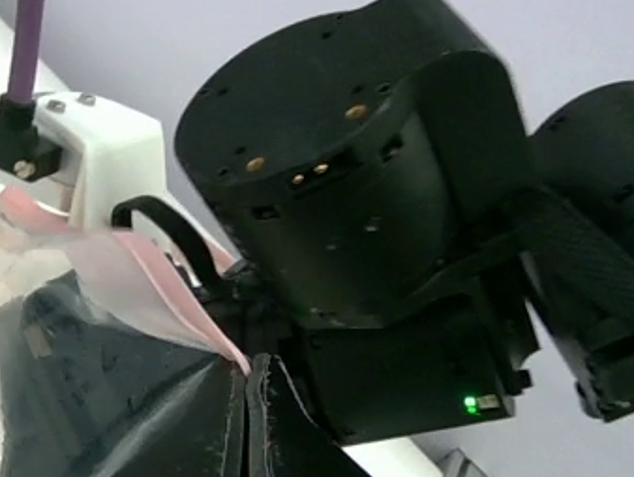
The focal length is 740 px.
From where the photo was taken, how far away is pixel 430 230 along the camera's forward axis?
0.168 m

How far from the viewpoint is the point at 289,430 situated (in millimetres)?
103

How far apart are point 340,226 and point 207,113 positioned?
41 millimetres

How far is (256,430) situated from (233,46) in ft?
2.174

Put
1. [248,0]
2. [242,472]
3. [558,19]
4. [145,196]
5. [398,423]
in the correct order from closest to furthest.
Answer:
[242,472] → [398,423] → [145,196] → [558,19] → [248,0]

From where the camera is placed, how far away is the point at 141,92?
2.524 ft

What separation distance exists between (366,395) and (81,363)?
0.272 feet

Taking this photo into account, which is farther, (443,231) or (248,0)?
(248,0)

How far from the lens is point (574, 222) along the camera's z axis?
18.0 centimetres

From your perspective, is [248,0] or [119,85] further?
[119,85]

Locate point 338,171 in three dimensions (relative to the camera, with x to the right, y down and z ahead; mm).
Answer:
(4, -13, 146)

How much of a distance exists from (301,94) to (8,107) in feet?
0.317

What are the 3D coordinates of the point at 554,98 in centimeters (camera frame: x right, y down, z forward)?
(19.6, -11.6, 64.2)

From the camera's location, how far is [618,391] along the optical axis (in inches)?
7.13

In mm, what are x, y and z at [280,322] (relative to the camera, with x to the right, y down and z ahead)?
(-11, 24, 208)

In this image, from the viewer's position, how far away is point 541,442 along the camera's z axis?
720 mm

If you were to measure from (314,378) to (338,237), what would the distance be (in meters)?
0.061

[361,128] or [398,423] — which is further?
[398,423]

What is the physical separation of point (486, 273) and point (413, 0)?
0.069m

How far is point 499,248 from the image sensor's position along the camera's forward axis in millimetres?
180

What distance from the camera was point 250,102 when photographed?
16.4cm

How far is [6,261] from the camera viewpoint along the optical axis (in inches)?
6.90

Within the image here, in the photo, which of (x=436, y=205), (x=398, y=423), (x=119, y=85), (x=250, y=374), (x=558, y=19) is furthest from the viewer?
(x=119, y=85)
